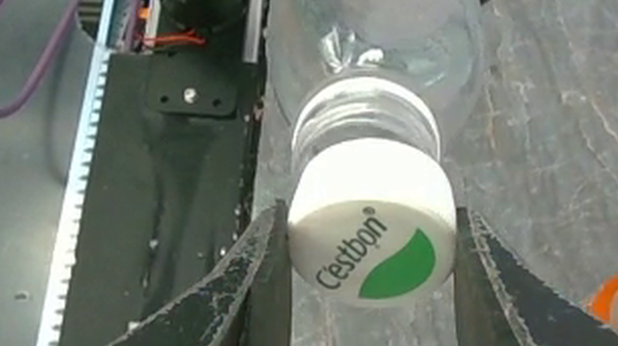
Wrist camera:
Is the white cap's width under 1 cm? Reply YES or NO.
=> NO
